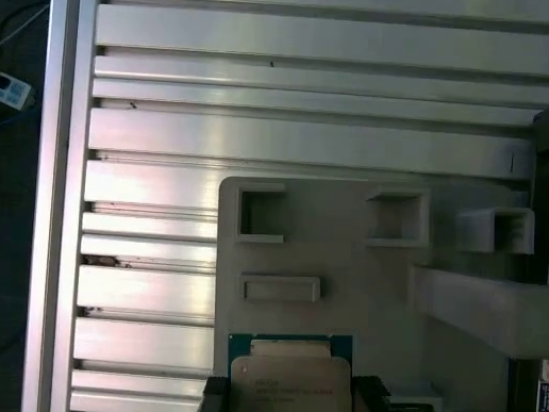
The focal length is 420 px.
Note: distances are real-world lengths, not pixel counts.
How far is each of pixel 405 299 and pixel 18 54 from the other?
123.6 cm

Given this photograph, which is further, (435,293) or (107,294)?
(107,294)

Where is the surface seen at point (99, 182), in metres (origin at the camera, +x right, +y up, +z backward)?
(-0.132, 0.017, -0.315)

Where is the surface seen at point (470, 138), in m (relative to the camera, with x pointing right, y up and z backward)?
(0.147, 0.050, -0.320)

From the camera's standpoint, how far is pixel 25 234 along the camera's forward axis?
3.614 ft

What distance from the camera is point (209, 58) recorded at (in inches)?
12.72

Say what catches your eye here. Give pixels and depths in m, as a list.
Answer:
- grey holder tray (351, 247): 0.307 m
- cpu (289, 409): 0.142 m

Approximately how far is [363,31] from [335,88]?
0.048 m

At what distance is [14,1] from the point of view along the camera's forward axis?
3.752 feet

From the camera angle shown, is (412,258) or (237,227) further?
(412,258)

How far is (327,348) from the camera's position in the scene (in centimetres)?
15.2

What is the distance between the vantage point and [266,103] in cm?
32.1

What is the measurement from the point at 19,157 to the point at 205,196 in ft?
3.356

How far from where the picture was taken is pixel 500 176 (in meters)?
0.319

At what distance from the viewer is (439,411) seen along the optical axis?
0.910 feet

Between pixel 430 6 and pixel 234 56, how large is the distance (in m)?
0.152

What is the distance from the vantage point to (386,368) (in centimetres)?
30.2
